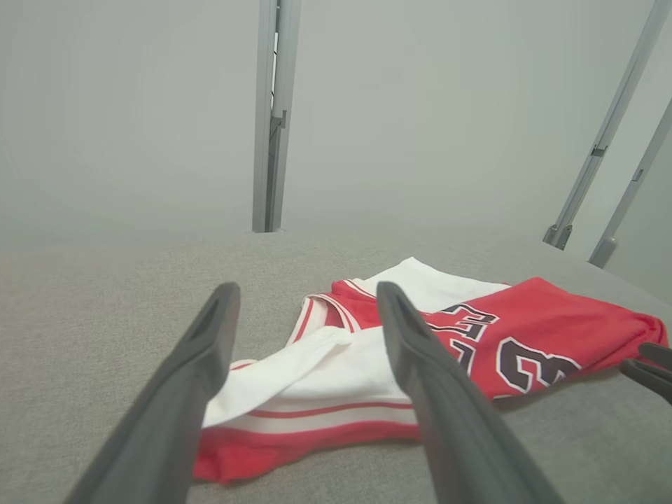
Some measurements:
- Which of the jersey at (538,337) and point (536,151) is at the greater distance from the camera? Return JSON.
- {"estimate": "point (536,151)"}
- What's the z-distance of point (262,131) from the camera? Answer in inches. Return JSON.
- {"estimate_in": 26.7}
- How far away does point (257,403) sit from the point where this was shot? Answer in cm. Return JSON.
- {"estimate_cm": 17.1}
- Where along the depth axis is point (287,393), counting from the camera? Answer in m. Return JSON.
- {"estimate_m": 0.179}
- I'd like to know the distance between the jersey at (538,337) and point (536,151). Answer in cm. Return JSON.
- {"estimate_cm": 87.0}
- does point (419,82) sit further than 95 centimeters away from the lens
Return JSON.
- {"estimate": false}
